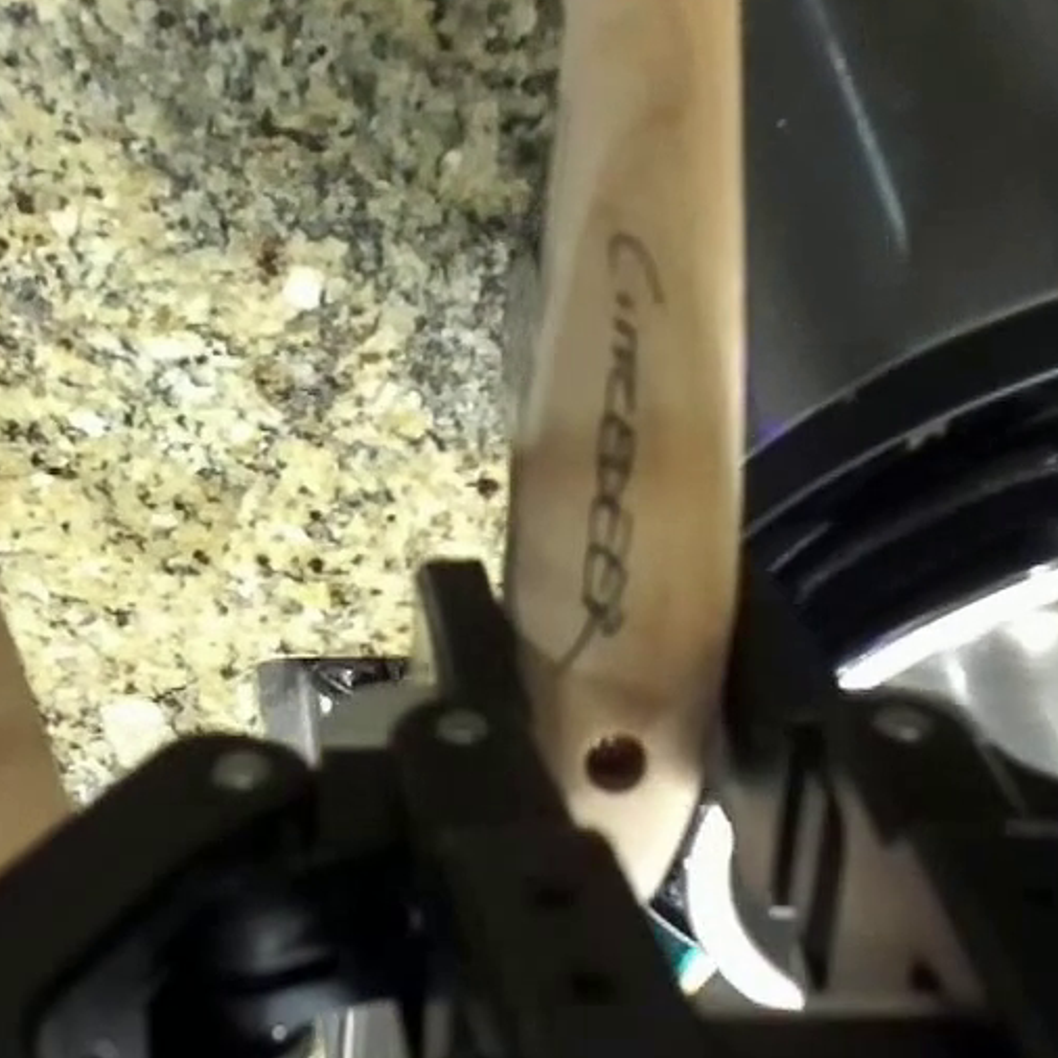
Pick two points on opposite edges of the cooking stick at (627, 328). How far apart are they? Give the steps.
Real size ≈ 1.9 cm
Edge pixels: (540, 325), (741, 334)
Size in pixels = √((741 - 540)² + (334 - 325)²) = 201 px
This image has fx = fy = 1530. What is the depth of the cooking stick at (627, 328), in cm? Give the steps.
Depth = focal length · real size / size in pixels = 1530 · 1.9 / 201 = 14.5 cm
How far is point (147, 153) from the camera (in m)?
0.443
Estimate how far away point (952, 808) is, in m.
0.114
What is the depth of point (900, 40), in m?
0.310
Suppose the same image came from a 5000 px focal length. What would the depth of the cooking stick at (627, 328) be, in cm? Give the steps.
Depth = focal length · real size / size in pixels = 5000 · 1.9 / 201 = 47.3 cm
